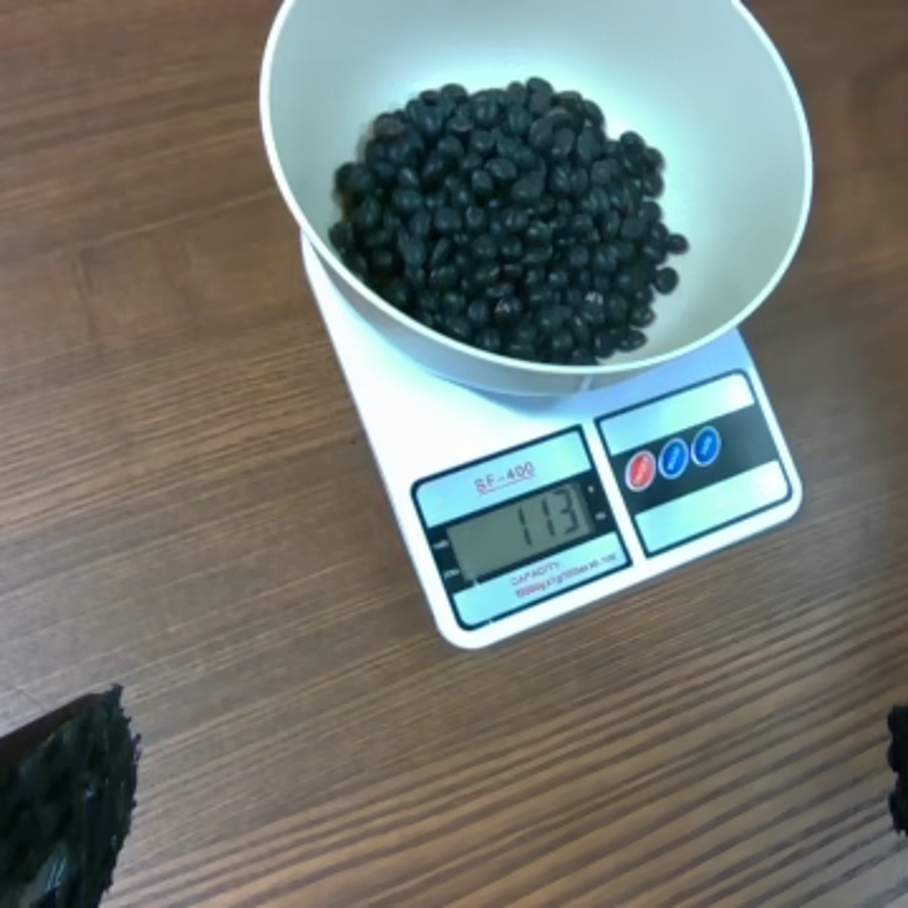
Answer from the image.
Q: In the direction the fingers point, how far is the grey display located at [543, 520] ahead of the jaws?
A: 18.4 cm
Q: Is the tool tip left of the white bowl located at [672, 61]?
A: yes
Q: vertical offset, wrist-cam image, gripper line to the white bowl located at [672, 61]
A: up by 7.1 cm
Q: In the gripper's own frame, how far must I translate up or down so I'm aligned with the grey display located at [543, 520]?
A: down by 7.8 cm
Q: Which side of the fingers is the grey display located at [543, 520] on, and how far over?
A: right by 0.4 cm
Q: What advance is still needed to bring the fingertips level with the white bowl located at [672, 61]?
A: 25.8 cm
